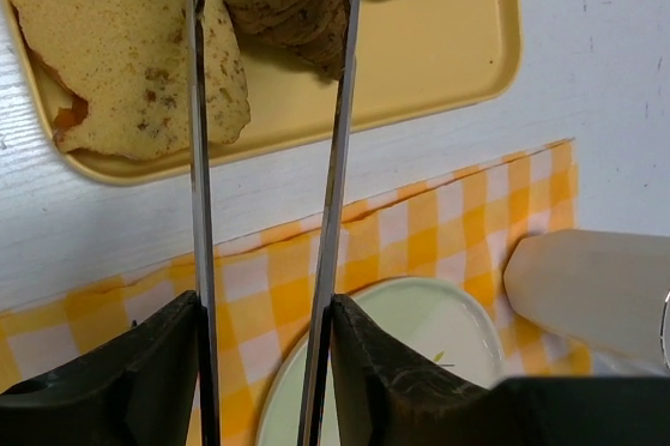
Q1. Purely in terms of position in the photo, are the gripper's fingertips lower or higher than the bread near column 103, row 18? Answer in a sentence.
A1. The gripper's fingertips are lower in the photo.

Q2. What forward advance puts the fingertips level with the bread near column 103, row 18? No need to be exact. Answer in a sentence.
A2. The forward distance from the fingertips along the tool axis to the bread near column 103, row 18 is 11 cm.

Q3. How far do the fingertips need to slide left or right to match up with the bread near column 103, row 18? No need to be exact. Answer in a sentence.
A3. The TCP must translate sideways to align with the bread near column 103, row 18, by 7 cm left.

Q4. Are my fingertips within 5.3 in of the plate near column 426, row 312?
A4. No.

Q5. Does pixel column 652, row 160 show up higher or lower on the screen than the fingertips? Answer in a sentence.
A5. Pixel column 652, row 160 is higher in the image.

